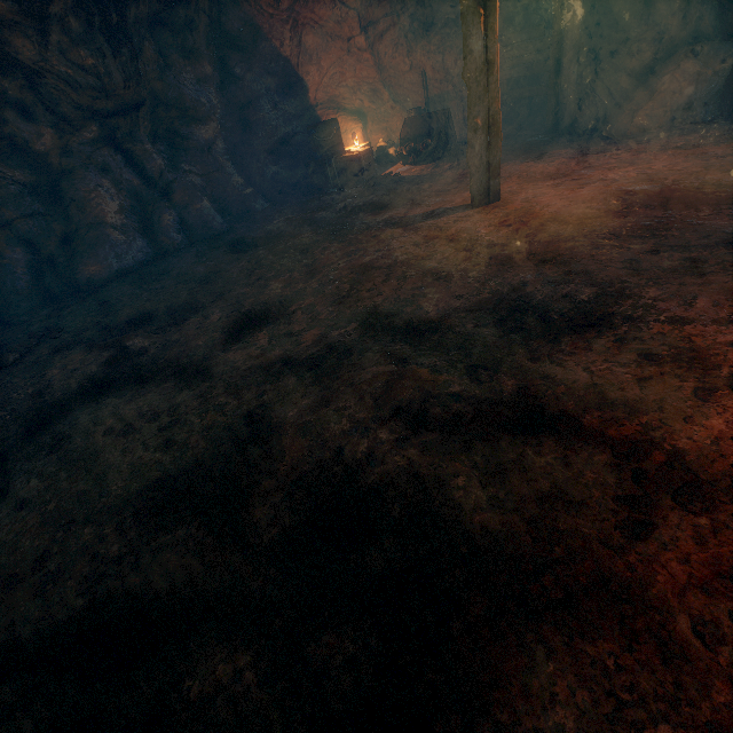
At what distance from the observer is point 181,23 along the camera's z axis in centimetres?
899

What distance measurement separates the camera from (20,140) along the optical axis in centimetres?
814

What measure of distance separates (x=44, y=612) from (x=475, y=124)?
318 inches

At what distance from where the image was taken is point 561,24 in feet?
30.5

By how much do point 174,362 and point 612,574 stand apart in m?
5.01

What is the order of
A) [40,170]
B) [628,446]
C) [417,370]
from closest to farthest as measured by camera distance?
[628,446]
[417,370]
[40,170]

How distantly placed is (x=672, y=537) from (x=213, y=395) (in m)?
3.99

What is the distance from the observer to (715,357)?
2859 mm

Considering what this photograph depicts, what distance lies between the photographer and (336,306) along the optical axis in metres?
5.10

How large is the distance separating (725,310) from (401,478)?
3.21 m

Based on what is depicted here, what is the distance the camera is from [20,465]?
3.85m

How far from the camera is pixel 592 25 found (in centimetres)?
1008

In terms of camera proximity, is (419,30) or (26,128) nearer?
(26,128)

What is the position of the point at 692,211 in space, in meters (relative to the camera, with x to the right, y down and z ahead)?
(4.32, -2.06, 4.86)

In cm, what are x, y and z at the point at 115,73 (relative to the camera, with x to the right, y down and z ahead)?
(-523, -609, 763)

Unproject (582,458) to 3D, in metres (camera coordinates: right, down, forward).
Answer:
(1.50, 0.64, 2.54)

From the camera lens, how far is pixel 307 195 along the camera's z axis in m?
12.0

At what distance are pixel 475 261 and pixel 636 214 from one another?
7.63ft

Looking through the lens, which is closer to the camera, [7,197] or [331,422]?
[331,422]

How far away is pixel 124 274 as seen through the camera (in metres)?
8.91

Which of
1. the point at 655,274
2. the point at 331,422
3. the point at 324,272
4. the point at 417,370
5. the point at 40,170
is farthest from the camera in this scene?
the point at 40,170

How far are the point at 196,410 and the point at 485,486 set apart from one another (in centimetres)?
299

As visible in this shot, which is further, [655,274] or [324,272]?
[324,272]
